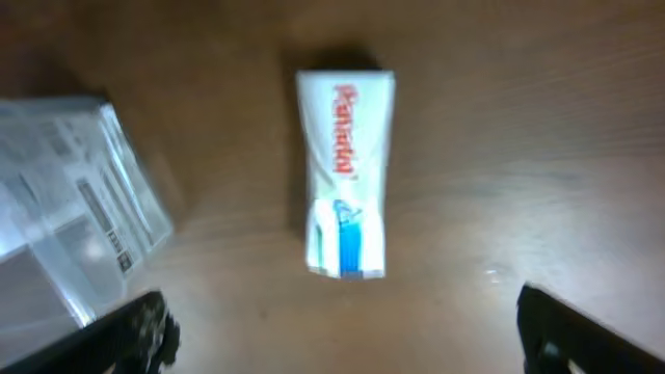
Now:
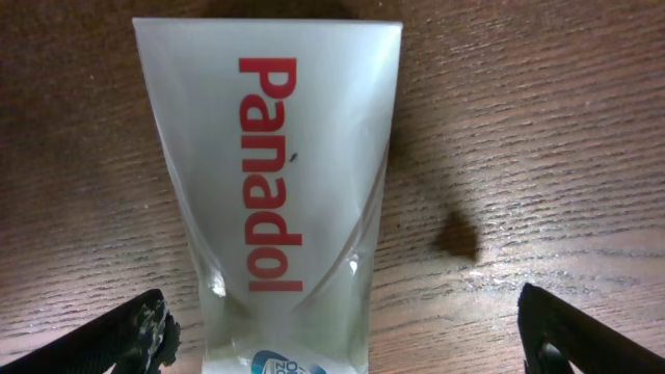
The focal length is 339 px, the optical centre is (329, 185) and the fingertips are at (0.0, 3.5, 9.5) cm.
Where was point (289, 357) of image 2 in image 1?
[347, 202]
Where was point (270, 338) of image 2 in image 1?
[340, 193]
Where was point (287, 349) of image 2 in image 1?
[346, 198]
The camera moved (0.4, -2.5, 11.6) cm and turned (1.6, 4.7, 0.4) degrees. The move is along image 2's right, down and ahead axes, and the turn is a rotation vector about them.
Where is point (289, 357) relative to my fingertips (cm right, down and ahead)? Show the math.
Same point in image 1: (347, 202)
Lens distortion: small
Without the rotation = (347, 202) rotated by (-1.6, -4.7, -0.4) degrees = (319, 211)
Parallax in y = 211 - 357 = -146 px
Pixels from centre = 211 - 185 = 26 px
Depth = (focal length × move down - pixels from centre × move ahead) / parallax = (339 × (-2.5) - 26 × 11.6) / (-146) = (-847.5 - 301.6) / (-146) = -1149.1 / (-146) = 7.9 cm
Right of the camera = (x - centre x) × depth / focal length = (289 - 329) × 7.9 / 339 = -0.9 cm
Down from the camera = (y - centre y) × depth / focal length = (357 - 185) × 7.9 / 339 = 4.0 cm
From the fingertips = (right, down, depth) - fingertips = (-0.9, 4.0, 7.9) - (0.0, 3.5, 9.5) = (-0.9, 0.5, -1.6) cm
If I closed now, would that point be between the fingertips? yes
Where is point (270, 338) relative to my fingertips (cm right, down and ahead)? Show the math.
Same point in image 1: (340, 193)
Lens distortion: small
Without the rotation = (340, 193) rotated by (-1.6, -4.7, -0.4) degrees = (312, 203)
Parallax in y = 203 - 338 = -135 px
Pixels from centre = 203 - 185 = 18 px
Depth = (focal length × move down - pixels from centre × move ahead) / parallax = (339 × (-2.5) - 18 × 11.6) / (-135) = (-847.5 - 208.8) / (-135) = -1056.3 / (-135) = 7.8 cm
Right of the camera = (x - centre x) × depth / focal length = (270 - 329) × 7.8 / 339 = -1.4 cm
Down from the camera = (y - centre y) × depth / focal length = (338 - 185) × 7.8 / 339 = 3.5 cm
From the fingertips = (right, down, depth) - fingertips = (-1.4, 3.5, 7.8) - (0.0, 3.5, 9.5) = (-1.4, 0.0, -1.7) cm
If I closed now, would that point be between the fingertips? yes
